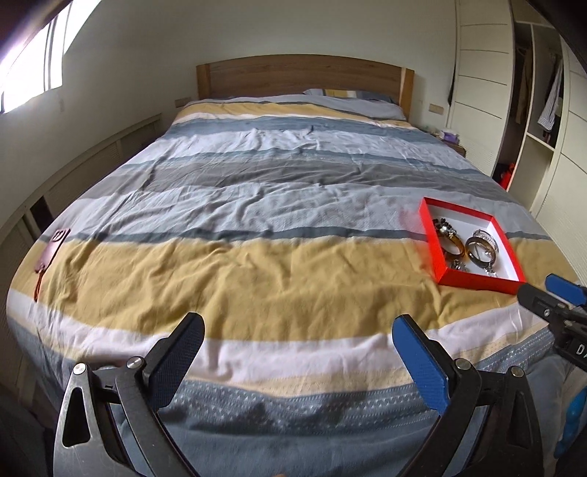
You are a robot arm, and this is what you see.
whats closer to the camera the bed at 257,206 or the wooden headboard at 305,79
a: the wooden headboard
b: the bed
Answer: b
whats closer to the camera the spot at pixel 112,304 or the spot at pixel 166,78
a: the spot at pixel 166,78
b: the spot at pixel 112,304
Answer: b
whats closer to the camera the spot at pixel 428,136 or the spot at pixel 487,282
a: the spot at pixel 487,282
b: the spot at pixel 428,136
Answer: a
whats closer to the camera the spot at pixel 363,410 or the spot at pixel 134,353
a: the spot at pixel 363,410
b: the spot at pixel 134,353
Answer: a
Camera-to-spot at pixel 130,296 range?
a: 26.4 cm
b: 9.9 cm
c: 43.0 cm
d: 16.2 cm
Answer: a
